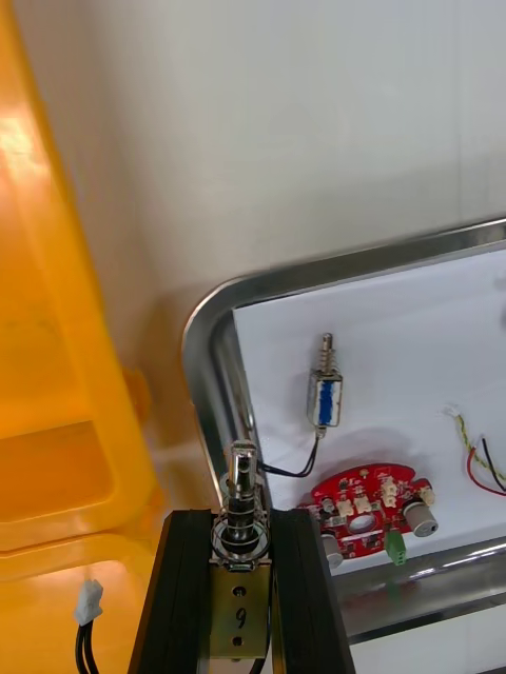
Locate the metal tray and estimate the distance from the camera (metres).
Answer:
(201, 347), 0.200 metres

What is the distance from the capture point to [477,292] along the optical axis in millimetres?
234

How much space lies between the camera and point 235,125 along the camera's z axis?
0.195m

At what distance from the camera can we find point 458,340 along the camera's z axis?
0.794ft

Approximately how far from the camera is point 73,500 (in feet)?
0.579

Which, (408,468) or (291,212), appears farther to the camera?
(408,468)

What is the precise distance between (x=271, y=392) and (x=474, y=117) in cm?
17.8

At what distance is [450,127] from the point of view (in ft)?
0.679

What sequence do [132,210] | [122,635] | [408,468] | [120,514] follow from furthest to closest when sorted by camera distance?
1. [122,635]
2. [408,468]
3. [132,210]
4. [120,514]

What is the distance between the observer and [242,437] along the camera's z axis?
0.237 m

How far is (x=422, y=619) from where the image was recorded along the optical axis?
0.269 m

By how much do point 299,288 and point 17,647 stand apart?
30.5 cm

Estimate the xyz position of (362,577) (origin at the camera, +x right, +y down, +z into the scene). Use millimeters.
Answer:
(84, 177, 289)

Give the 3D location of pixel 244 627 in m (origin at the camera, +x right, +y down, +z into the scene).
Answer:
(0.000, 0.067, 0.091)

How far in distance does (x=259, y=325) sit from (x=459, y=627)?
0.307m

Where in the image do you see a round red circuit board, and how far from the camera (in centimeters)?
[369, 508], 25.1 centimeters

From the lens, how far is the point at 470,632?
0.329m

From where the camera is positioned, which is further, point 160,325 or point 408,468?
point 408,468

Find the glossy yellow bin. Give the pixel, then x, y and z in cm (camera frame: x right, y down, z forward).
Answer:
[47,347], at (-10.2, 1.1, 21.7)

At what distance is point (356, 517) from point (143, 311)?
0.191 meters
